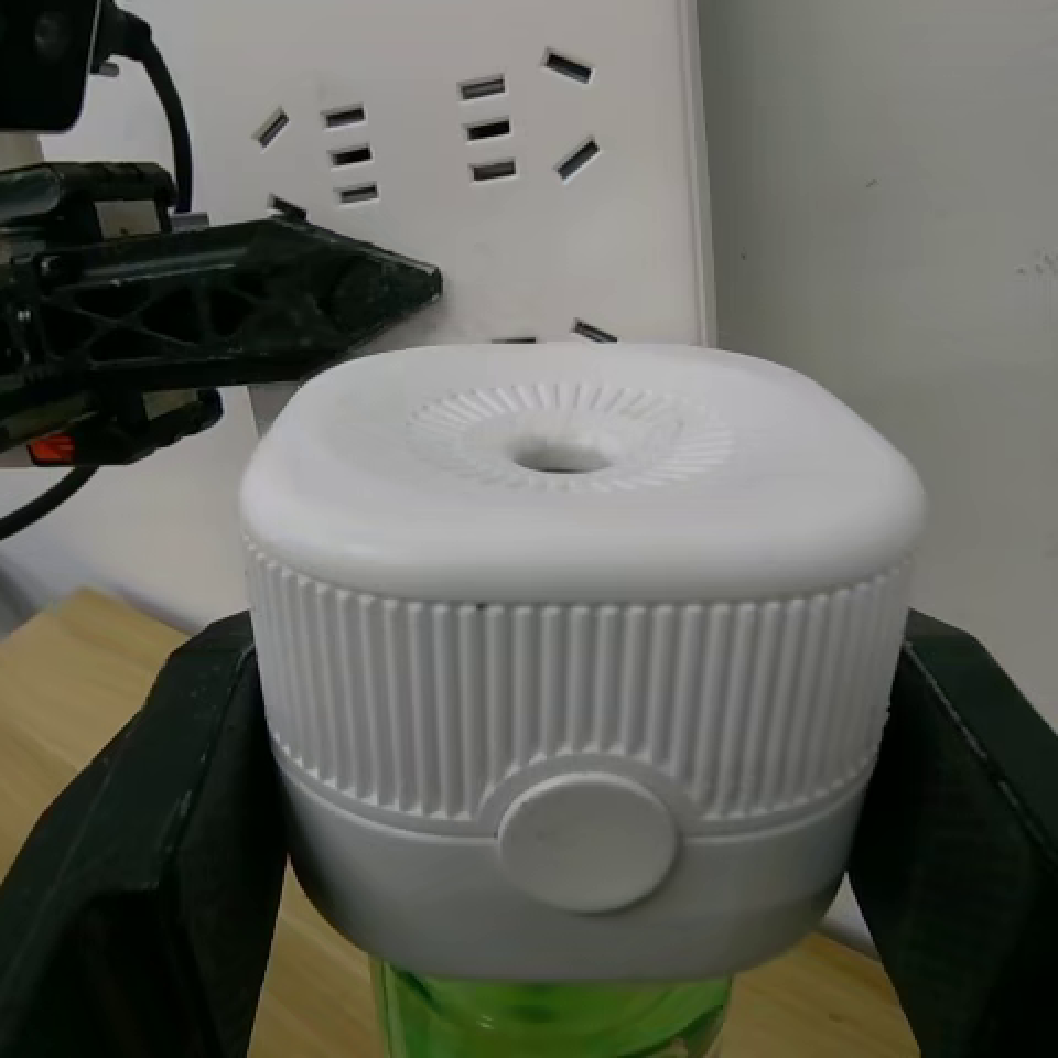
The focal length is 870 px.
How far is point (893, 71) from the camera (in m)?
0.150
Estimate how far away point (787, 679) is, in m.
0.061
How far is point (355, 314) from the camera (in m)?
0.158
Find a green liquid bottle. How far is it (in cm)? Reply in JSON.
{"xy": [545, 1019], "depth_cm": 8.0}
